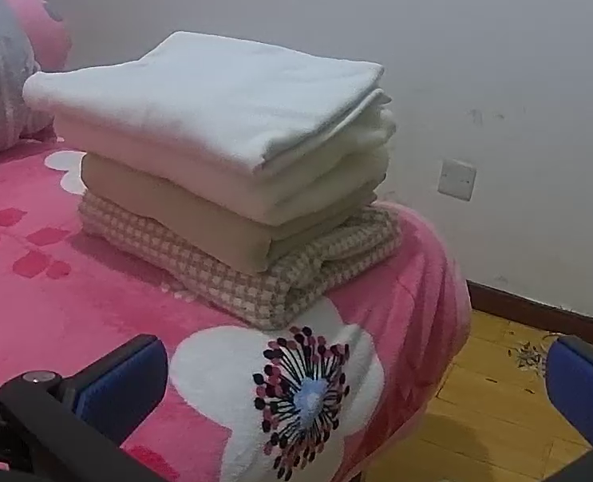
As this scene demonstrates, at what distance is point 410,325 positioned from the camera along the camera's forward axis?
23.75 inches

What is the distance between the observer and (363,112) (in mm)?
527

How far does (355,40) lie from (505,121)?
375 millimetres

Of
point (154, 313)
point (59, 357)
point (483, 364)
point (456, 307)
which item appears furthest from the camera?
point (483, 364)

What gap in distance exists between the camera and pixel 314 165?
47.6 cm

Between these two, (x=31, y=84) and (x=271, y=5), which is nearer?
(x=31, y=84)

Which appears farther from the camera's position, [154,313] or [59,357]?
[154,313]

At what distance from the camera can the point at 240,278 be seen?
0.505m

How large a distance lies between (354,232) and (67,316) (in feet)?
0.919

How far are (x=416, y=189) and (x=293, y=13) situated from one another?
1.626 feet

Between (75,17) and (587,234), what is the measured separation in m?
1.543

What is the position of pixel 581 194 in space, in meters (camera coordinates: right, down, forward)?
(0.589, -0.093, 1.129)

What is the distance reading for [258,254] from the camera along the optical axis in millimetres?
484

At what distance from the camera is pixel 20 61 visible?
717 millimetres

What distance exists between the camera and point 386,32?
1.210 m

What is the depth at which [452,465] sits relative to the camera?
972mm

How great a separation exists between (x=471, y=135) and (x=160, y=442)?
39.80 inches

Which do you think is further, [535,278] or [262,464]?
[535,278]

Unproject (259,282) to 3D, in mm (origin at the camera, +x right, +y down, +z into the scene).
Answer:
(-31, 35, 498)

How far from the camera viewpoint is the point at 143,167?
19.72 inches

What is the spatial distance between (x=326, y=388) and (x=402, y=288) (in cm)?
15.5

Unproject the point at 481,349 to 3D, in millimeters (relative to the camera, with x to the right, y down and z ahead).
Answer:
(403, 242, 1249)

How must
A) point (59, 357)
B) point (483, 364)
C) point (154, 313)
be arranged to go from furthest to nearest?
point (483, 364) > point (154, 313) > point (59, 357)
